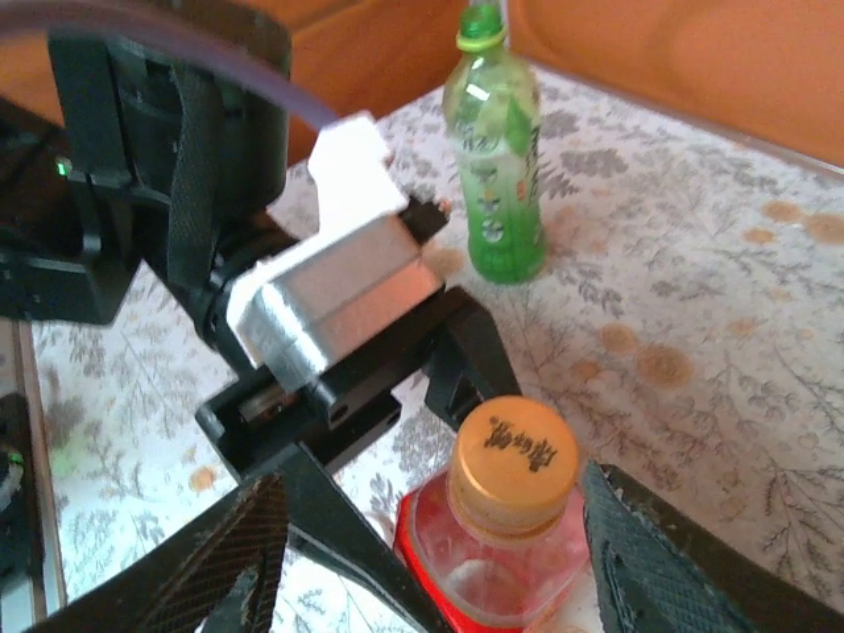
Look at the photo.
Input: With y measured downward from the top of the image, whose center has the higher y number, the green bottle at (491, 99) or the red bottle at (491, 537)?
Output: The red bottle.
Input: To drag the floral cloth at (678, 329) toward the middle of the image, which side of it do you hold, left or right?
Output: Left.
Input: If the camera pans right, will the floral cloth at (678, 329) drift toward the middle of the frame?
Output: Yes.
